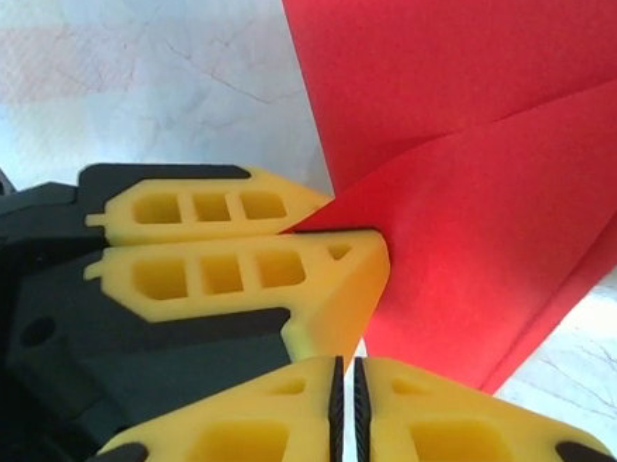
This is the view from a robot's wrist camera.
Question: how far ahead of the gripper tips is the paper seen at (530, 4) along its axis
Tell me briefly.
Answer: Approximately 0.035 metres.

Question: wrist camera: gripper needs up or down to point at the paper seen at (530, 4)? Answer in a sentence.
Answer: Go up.

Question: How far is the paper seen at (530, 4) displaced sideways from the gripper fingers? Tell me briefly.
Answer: 0.033 metres to the right or so.

